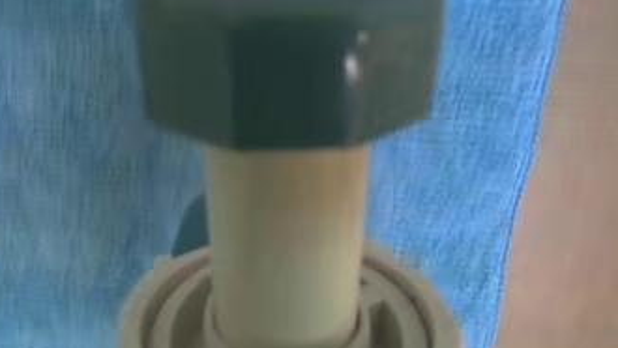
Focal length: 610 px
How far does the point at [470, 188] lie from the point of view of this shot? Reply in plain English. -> Around 19.7 cm.
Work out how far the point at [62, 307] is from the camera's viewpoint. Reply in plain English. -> The depth is 19.8 cm.
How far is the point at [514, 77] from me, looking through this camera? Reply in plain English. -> The camera is 18.9 cm from the point at [514, 77].
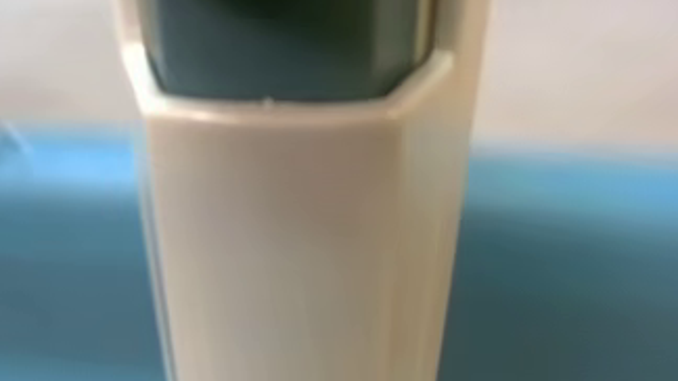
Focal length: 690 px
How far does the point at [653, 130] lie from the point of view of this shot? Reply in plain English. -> Around 41.5 cm.
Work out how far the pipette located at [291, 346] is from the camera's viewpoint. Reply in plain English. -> The depth is 5.5 cm.
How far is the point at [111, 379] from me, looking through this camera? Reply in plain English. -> The camera is 12.9 cm from the point at [111, 379].
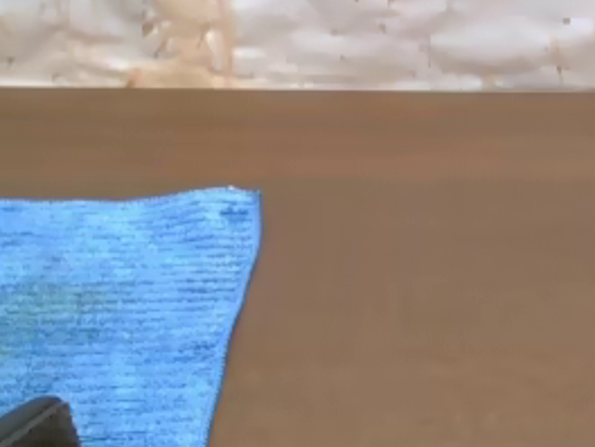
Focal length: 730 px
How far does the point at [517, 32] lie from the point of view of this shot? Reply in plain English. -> Around 57.3 cm.
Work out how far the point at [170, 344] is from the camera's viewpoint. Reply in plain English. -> The depth is 35.5 cm.
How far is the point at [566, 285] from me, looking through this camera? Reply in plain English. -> The camera is 38.5 cm from the point at [566, 285].
